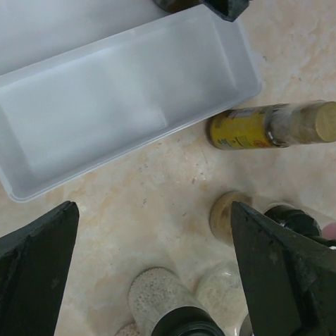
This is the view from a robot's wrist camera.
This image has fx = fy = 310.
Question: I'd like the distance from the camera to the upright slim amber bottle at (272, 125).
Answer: About 24.2 centimeters.

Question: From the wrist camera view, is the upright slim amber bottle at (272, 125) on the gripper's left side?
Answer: Nope.

